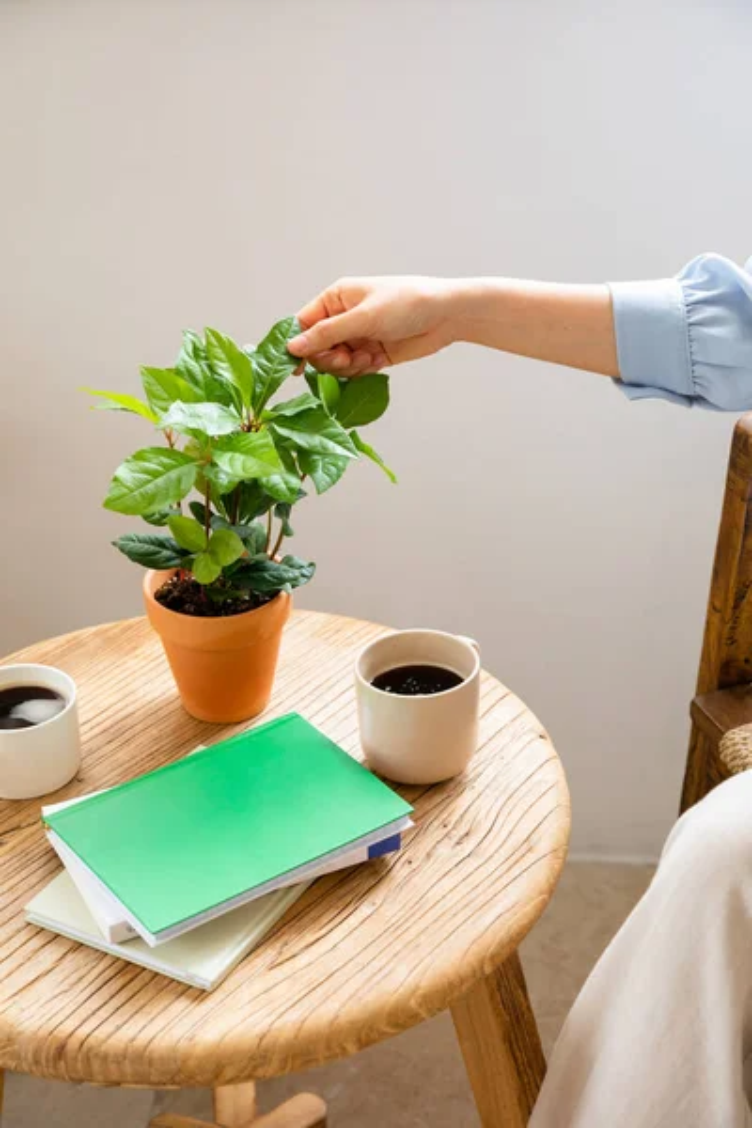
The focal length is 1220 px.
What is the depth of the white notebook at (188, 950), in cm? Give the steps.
Opposite edges: (24, 908), (278, 920)
Actual size ≈ 16.3 cm
Size in pixels = √((278 − 24)² + (920 − 908)²) = 254 px
Depth = focal length × actual size ÷ size in pixels = 1220 × 16.3 ÷ 254 = 78.3 cm
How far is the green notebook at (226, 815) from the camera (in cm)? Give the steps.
Opposite edges: (76, 885), (365, 767)
Actual size ≈ 21.6 cm
Size in pixels = √((365 − 76)² + (885 − 767)²) = 312 px
Depth = focal length × actual size ÷ size in pixels = 1220 × 21.6 ÷ 312 = 84.5 cm
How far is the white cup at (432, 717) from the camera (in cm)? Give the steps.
Opposite edges: (418, 629), (418, 785)
Actual size ≈ 11.6 cm
Size in pixels = 785 − 629 = 156 px
Depth = focal length × actual size ÷ size in pixels = 1220 × 11.6 ÷ 156 = 90.7 cm
